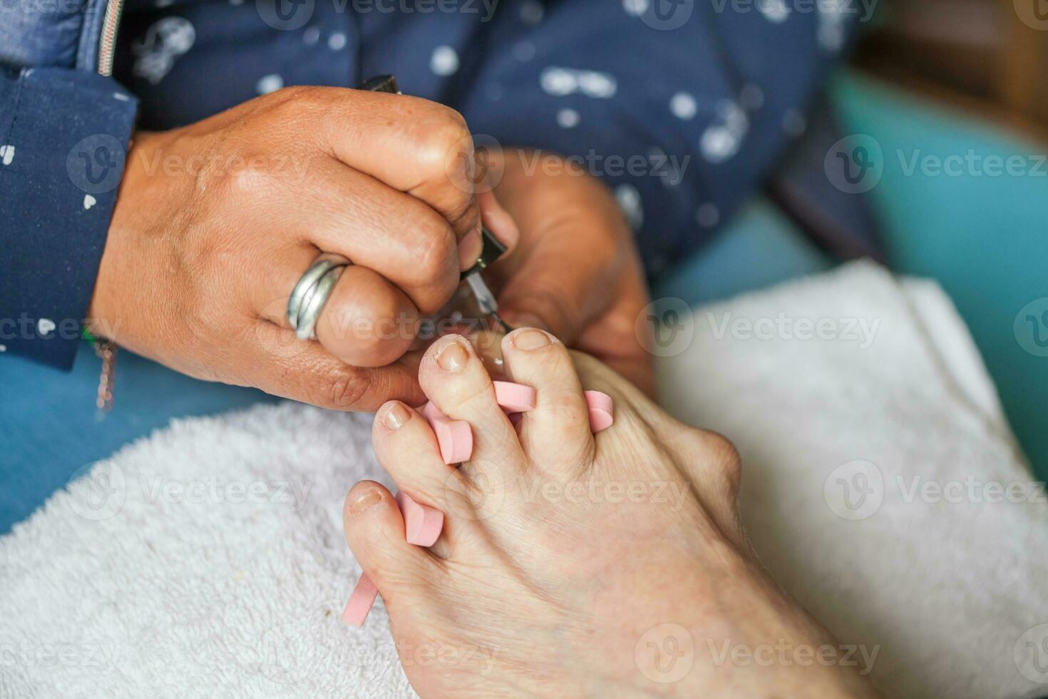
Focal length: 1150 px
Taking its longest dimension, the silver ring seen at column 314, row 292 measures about 2 cm.
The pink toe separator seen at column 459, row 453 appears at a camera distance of 28 cm.
